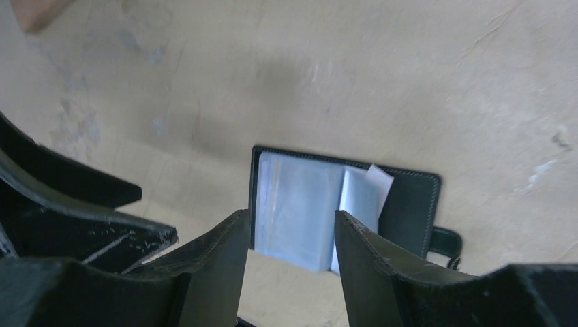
**For this image, determine the depth of the spot at pixel (x=193, y=65). Roughly is fine.**
around 284 millimeters

**So which is further, the spot at pixel (x=350, y=35) or the spot at pixel (x=291, y=291)?**
the spot at pixel (x=291, y=291)

**Checking: how far is the spot at pixel (x=279, y=237) from my camera right now? Roughly is fine.**
around 265 millimeters

**For this image, is the spot at pixel (x=458, y=172) less than 310 millimeters away from the camera?**
yes

**Depth reading at the spot at pixel (x=110, y=45)? Roughly is fine.**
around 322 millimeters

